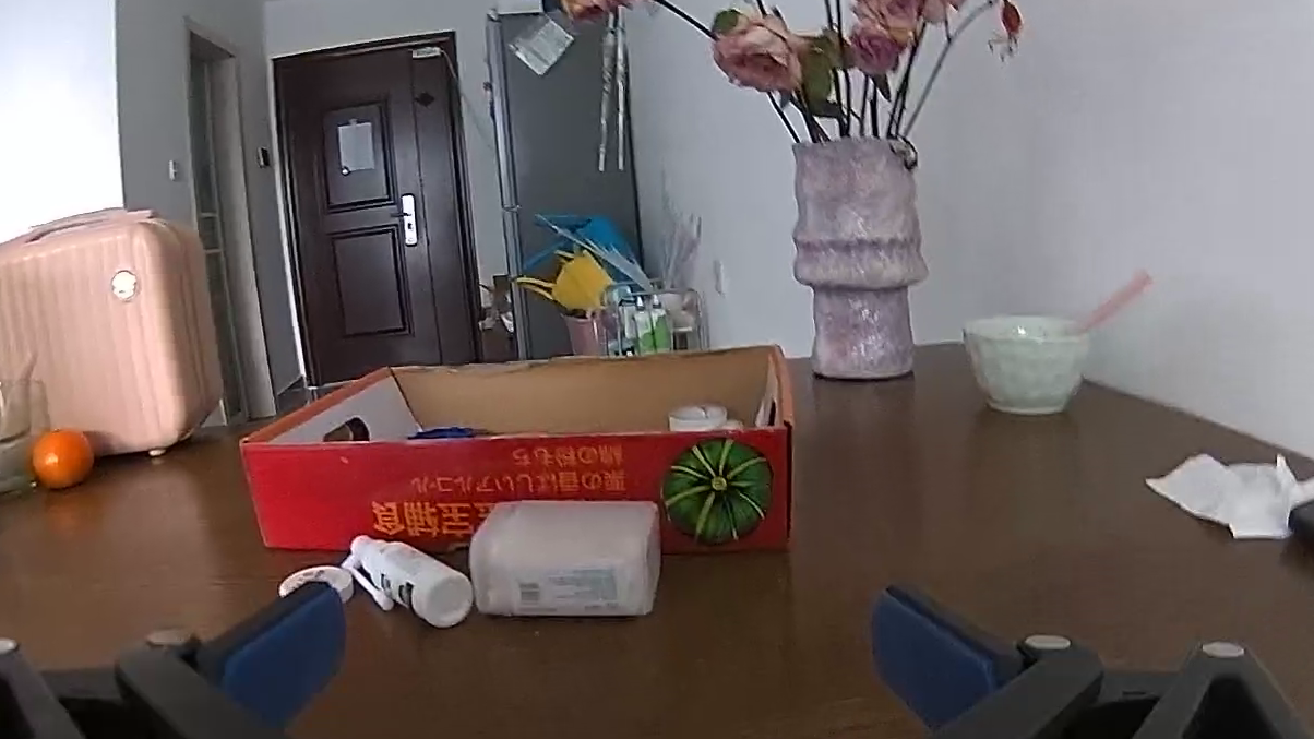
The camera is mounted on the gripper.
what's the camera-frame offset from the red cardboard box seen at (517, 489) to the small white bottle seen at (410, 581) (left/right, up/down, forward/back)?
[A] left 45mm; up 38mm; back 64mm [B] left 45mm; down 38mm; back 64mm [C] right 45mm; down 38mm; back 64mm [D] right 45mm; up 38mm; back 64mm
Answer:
[B] left 45mm; down 38mm; back 64mm
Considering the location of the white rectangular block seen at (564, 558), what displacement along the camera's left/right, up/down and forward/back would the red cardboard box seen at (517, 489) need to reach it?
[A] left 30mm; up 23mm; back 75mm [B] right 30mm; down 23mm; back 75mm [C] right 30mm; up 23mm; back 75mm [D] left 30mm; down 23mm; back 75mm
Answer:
[B] right 30mm; down 23mm; back 75mm
